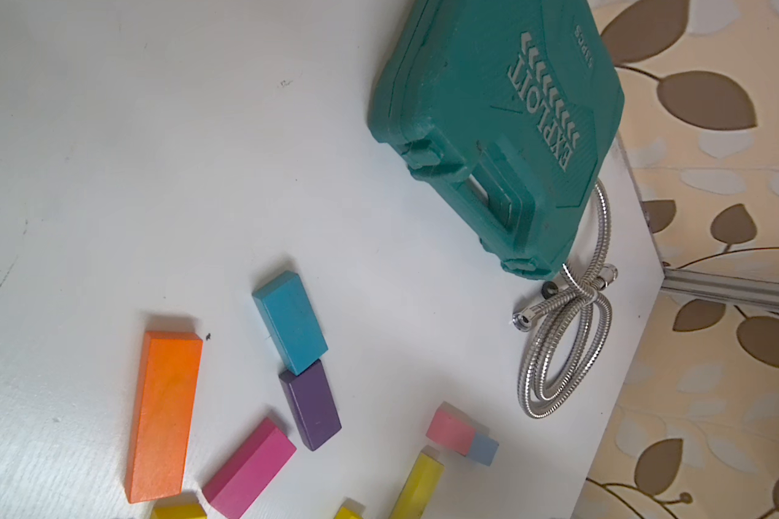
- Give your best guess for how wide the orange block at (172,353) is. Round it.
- Measured across, the orange block at (172,353) comes to 1 inch.
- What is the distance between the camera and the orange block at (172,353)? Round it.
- The depth of the orange block at (172,353) is 9 inches.
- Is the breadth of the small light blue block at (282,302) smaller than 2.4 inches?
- yes
